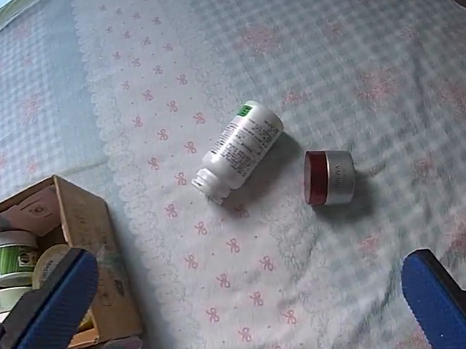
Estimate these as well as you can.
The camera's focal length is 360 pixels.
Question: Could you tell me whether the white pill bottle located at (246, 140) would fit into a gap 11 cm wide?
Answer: Yes.

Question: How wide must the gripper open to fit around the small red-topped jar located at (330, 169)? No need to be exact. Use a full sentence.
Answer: The small red-topped jar located at (330, 169) is approximately 5 cm in width.

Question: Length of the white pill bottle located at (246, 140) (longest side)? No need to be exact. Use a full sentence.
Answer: The longest visible dimension of the white pill bottle located at (246, 140) is 10 cm.

